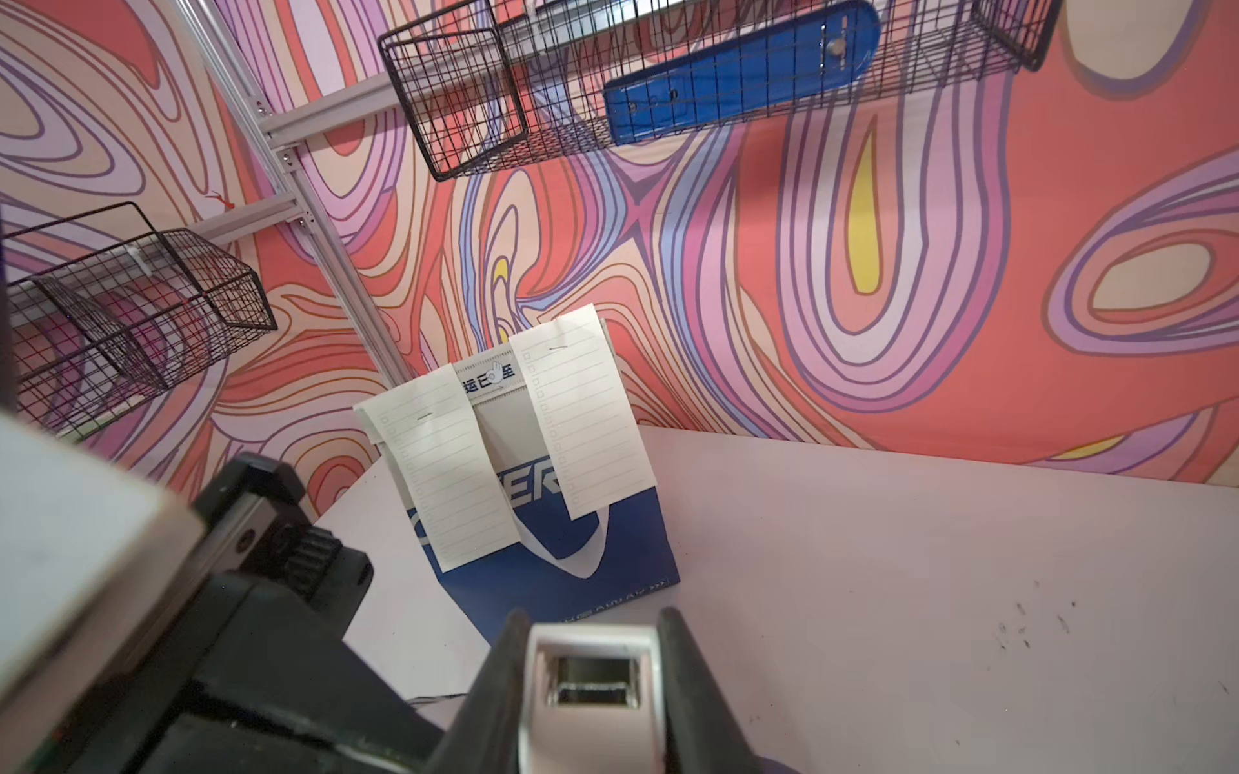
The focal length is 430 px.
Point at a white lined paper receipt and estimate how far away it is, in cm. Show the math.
Pixel: (565, 358)
Opposite edges: (540, 426), (626, 396)
Size in the image = sqrt((626 - 540)^2 + (426 - 396)^2) = 91 px
Actual size ≈ 7.1 cm
Distance from the camera = focal length * actual size / size in the image = 430 * 7.1 / 91 = 33.5 cm
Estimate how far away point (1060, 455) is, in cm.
44.2
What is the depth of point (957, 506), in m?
0.43
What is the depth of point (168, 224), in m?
0.54
